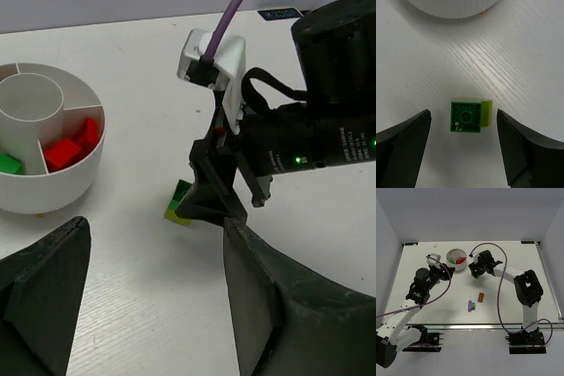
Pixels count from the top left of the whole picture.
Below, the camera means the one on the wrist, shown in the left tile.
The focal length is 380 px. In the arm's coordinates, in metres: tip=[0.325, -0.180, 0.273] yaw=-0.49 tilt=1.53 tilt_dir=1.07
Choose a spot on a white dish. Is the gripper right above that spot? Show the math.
White dish: at (30, 197)
Going straight down, the gripper lands at: (90, 364)
Gap right in the picture ≈ -0.079 m
Gap up in the picture ≈ 0.128 m
Picture right, in the arm's axes = (cos(yaw), sin(yaw)) = (cos(-0.49), sin(-0.49)) = (0.882, -0.471)
Picture up, in the arm's axes = (-sin(yaw), cos(yaw)) = (0.471, 0.882)
Move = gap right · picture right + gap up · picture up = -0.079 · (0.882, -0.471) + 0.128 · (0.471, 0.882) = (-0.009, 0.150) m
New position = tip + move = (0.325, -0.180) + (-0.009, 0.150) = (0.316, -0.030) m
Length of the move = √((-0.009)² + 0.150²) = 0.150 m
Lined up (within 0.02 m)? 0.150 ≥ 0.02, so no
